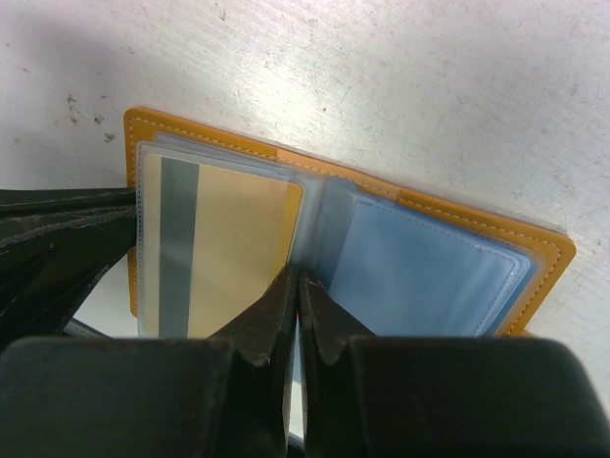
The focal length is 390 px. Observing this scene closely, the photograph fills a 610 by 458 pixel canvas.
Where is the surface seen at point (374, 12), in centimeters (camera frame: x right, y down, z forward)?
(2.0, -6.1, 10.7)

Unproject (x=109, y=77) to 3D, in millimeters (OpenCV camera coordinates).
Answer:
(-70, -54, 136)

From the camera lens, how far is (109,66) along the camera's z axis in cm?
13.4

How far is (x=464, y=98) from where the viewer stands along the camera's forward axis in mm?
112

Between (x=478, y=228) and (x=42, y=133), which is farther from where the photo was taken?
(x=42, y=133)

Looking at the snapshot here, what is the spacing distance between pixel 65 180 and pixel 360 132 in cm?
12.7

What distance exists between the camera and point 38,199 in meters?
0.12

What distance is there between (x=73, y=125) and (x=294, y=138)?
8.9cm

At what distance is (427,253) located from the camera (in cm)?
12.7

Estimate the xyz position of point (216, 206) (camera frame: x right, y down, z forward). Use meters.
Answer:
(-0.032, -0.008, 0.139)

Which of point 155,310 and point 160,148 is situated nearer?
point 160,148

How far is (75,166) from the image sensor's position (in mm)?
158

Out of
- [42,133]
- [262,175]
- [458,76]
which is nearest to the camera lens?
[458,76]

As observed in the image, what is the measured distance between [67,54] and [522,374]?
0.16 metres

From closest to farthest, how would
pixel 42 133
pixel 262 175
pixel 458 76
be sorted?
pixel 458 76, pixel 262 175, pixel 42 133

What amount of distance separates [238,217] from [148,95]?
0.175 feet

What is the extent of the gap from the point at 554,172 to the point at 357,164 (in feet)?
0.20

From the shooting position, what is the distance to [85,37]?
0.429ft

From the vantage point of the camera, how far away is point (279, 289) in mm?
116

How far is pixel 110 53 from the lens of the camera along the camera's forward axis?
5.18 inches

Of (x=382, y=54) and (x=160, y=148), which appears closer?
(x=382, y=54)

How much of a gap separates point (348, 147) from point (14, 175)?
14.8 cm

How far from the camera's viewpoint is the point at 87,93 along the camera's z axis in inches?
5.54
